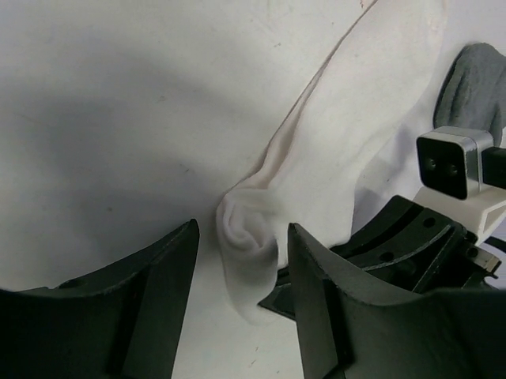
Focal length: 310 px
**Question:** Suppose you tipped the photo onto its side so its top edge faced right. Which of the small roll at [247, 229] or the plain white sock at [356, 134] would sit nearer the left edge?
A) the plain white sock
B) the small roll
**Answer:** B) the small roll

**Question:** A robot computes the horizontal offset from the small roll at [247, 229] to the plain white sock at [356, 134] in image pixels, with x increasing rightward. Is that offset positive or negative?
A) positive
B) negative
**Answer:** A) positive

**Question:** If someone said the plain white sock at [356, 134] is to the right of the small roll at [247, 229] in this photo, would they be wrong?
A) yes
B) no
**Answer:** B) no

